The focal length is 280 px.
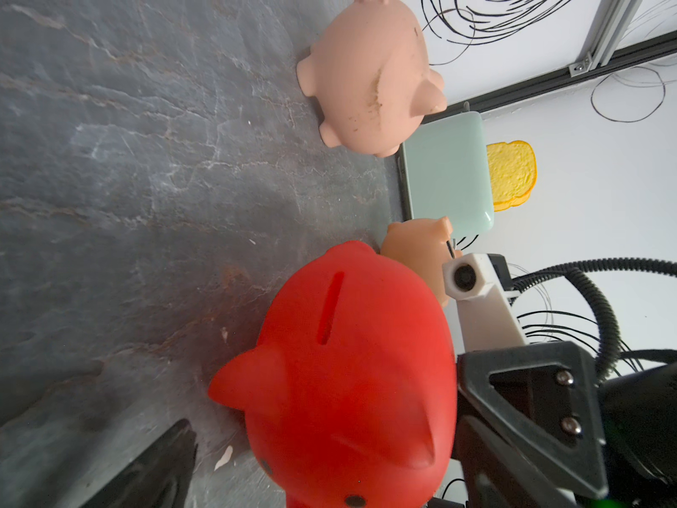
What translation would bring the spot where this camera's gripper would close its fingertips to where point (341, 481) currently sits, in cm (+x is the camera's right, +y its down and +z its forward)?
(0.5, 1.3, -0.9)

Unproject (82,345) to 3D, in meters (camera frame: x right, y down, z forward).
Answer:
(-0.083, 0.028, 0.087)

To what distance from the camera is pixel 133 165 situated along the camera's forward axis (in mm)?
109

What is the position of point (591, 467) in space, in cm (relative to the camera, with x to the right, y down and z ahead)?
(11.0, 8.7, 12.8)

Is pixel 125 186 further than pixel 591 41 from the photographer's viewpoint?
No

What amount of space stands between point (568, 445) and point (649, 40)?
2.850 feet

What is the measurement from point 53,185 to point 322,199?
19.5cm

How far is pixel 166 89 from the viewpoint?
0.415 ft

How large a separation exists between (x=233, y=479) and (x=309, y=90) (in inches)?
10.41

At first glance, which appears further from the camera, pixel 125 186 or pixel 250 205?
pixel 250 205

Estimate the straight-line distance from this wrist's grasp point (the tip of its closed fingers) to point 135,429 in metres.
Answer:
0.070

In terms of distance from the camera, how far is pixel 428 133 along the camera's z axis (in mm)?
576

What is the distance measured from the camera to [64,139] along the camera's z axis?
89 mm

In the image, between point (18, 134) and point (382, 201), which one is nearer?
point (18, 134)

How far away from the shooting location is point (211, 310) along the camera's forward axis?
135 mm

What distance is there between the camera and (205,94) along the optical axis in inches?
5.81

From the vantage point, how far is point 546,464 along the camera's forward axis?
12.4 cm

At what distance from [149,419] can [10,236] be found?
0.072m

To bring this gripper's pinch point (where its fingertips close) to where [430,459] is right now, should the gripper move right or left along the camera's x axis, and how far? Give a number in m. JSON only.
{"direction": "right", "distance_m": 0.032}

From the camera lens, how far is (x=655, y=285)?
0.602m

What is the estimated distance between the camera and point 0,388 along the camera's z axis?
0.230 feet

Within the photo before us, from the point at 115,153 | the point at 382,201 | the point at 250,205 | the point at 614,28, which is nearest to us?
the point at 115,153

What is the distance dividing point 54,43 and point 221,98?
75mm

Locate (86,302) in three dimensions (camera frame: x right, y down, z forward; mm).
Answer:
(-83, 15, 90)

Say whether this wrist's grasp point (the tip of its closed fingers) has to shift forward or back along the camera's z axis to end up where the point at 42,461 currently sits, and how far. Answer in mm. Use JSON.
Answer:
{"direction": "back", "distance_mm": 19}

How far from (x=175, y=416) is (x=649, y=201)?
2.907 feet

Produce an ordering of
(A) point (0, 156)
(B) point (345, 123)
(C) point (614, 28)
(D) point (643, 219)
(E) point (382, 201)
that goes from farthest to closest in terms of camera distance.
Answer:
(D) point (643, 219) > (C) point (614, 28) > (E) point (382, 201) > (B) point (345, 123) > (A) point (0, 156)
